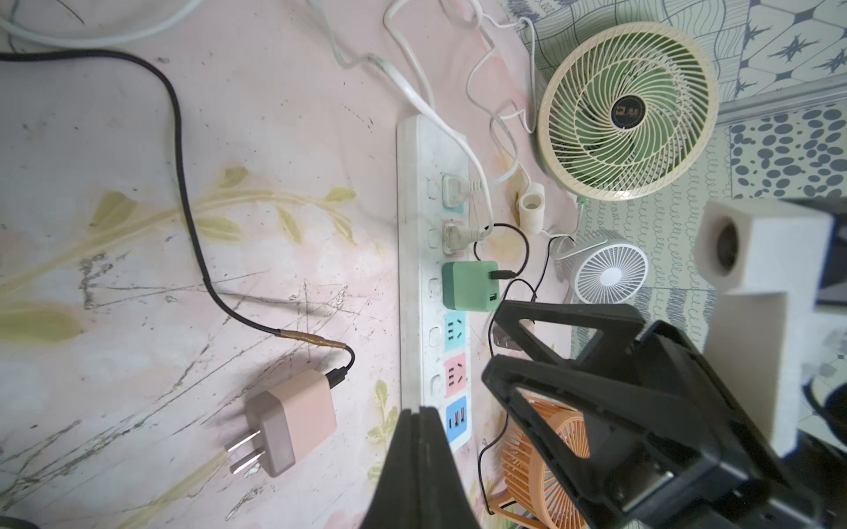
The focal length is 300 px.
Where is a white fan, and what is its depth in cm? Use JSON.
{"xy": [627, 113], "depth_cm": 44.4}
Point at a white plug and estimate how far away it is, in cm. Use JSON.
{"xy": [457, 190], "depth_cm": 30.0}
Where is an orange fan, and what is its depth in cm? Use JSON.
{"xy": [534, 487], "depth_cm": 35.1}
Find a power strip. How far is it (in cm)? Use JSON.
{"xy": [430, 157], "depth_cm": 28.2}
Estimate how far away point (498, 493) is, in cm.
40.6
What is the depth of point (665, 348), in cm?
16.4
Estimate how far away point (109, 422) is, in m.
0.14
